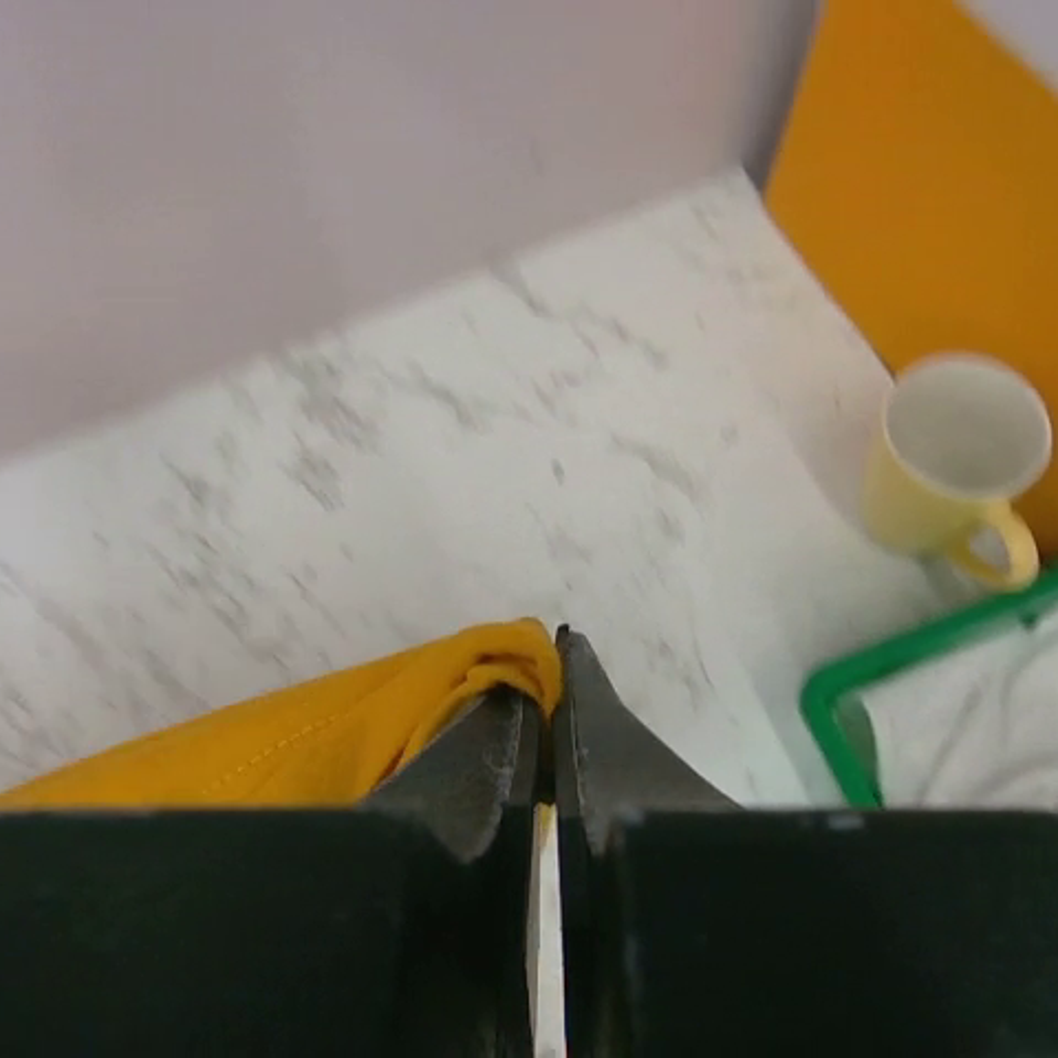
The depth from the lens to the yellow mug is 46.4 cm.
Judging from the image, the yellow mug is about 11.3 cm long.
